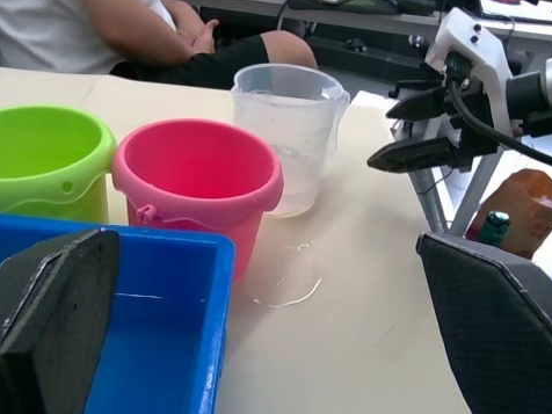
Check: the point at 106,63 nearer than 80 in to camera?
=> Yep
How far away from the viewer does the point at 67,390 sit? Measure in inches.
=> 2.6
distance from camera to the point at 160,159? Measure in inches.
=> 14.2
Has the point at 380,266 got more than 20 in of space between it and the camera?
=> Nope
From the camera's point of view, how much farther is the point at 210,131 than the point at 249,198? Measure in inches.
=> 3.0
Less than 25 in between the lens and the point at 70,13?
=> Nope
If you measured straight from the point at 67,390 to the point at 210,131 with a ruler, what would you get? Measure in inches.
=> 12.7
